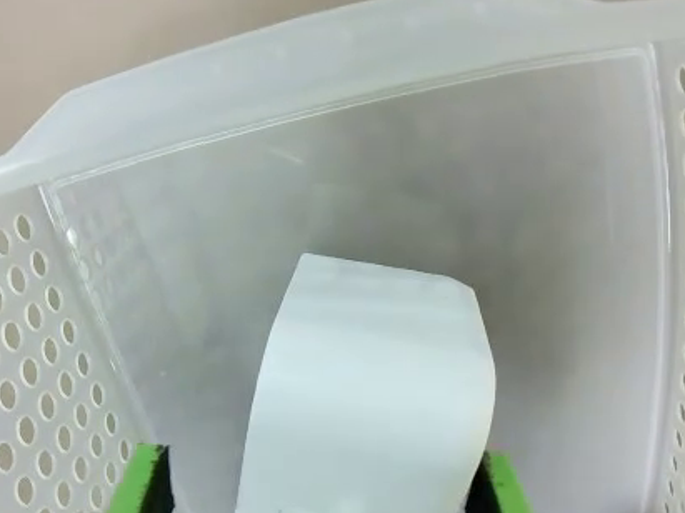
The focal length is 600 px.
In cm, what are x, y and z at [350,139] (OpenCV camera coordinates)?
(0.3, -3.2, 16.5)

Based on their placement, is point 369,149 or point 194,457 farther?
point 194,457

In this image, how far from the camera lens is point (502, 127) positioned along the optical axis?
0.530ft

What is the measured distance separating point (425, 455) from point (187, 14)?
131mm

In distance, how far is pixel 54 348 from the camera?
0.17m

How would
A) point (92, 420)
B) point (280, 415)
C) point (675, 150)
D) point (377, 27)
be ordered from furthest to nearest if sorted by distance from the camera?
1. point (92, 420)
2. point (675, 150)
3. point (280, 415)
4. point (377, 27)

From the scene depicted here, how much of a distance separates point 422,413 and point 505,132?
0.269 feet

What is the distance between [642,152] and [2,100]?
0.20 metres

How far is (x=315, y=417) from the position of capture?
12.5 cm

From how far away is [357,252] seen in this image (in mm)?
178

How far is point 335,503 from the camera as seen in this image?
13.2cm

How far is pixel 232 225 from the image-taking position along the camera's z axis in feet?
0.57

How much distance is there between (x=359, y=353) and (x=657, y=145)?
0.11m

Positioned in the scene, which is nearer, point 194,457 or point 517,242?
point 517,242

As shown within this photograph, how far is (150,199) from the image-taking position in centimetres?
17.4

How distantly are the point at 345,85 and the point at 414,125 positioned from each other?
0.07 meters

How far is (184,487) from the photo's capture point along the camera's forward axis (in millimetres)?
215

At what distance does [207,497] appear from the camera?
0.709 feet

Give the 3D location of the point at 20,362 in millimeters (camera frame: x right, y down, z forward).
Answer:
(-90, 29, 151)

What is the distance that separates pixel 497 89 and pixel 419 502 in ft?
0.35

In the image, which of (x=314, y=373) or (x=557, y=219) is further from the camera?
(x=557, y=219)

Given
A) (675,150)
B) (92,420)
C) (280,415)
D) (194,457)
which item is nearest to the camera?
(280,415)

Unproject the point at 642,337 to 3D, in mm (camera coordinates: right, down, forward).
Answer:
(99, 25, 181)
